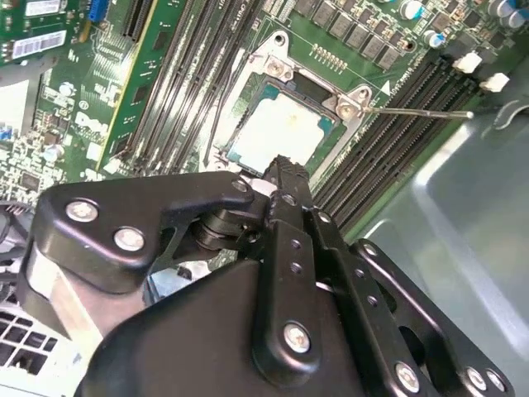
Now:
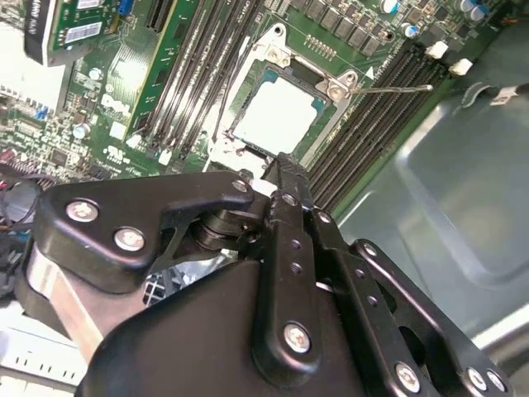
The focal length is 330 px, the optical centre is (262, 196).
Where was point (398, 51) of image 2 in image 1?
[420, 63]
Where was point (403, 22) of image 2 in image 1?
[427, 30]
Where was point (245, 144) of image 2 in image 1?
[241, 168]
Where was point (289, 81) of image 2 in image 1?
[292, 97]
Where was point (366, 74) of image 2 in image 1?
[382, 89]
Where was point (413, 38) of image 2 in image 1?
[439, 48]
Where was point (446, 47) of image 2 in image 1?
[479, 60]
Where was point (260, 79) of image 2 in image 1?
[258, 95]
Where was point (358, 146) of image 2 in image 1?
[370, 170]
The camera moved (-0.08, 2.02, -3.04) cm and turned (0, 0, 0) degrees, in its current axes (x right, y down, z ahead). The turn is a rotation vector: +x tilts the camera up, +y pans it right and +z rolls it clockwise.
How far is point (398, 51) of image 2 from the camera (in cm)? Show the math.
Same point in image 1: (420, 63)
Lens distortion: small
With the camera's turn undone = (420, 63) rotated by (0, 0, 0) degrees = (420, 63)
Disparity in x = 420 − 398 = 22 px
Pixels from centre = 420 − 262 = 158 px
Depth = (focal length × move right − pixels from centre × move ahead) / disparity = (330 × (-0.08) − 158 × (-3.04)) / 22 = (-26.4 − (-480.32)) / 22 = 453.92 / 22 = 20.6 cm
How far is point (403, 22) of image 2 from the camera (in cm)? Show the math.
Same point in image 1: (427, 30)
Lens distortion: small
With the camera's turn undone = (427, 30) rotated by (0, 0, 0) degrees = (427, 30)
Disparity in x = 427 − 403 = 24 px
Pixels from centre = 427 − 262 = 165 px
Depth = (focal length × move right − pixels from centre × move ahead) / disparity = (330 × (-0.08) − 165 × (-3.04)) / 24 = (-26.4 − (-501.6)) / 24 = 475.2 / 24 = 19.8 cm
